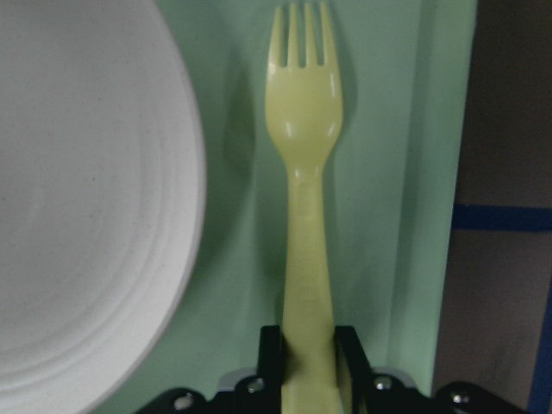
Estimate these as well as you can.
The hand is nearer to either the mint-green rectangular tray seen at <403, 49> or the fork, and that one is the fork.
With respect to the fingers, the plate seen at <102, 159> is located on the left.
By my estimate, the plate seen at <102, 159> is 146 mm from the camera.
